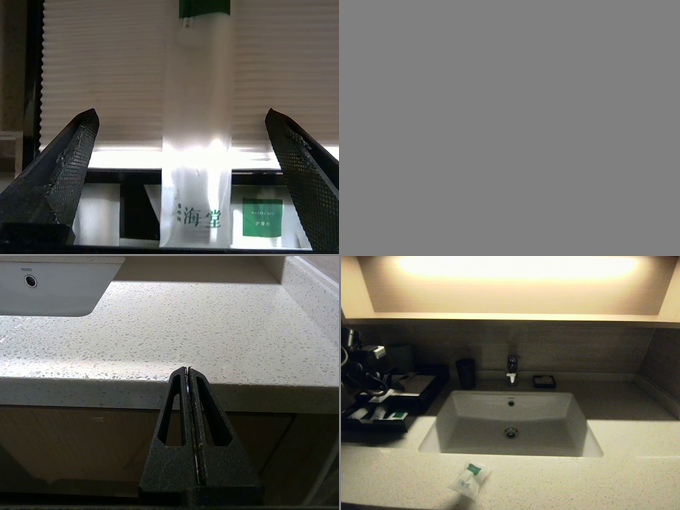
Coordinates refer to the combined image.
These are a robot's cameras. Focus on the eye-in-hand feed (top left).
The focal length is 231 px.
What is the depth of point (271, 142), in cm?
11.5
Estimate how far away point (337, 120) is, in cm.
12.8
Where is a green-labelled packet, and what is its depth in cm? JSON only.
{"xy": [262, 217], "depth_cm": 16.9}
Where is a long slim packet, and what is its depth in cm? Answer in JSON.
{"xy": [196, 141], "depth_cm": 12.0}
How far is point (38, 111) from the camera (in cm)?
13.8
